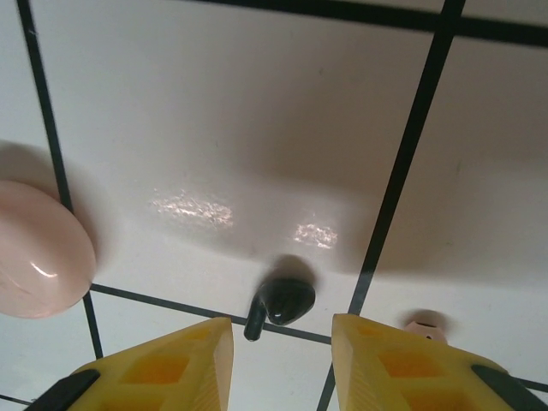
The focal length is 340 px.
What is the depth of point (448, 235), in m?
0.093
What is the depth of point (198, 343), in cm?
7.4
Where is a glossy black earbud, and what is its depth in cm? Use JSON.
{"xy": [282, 300], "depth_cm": 10.3}
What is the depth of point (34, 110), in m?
0.097
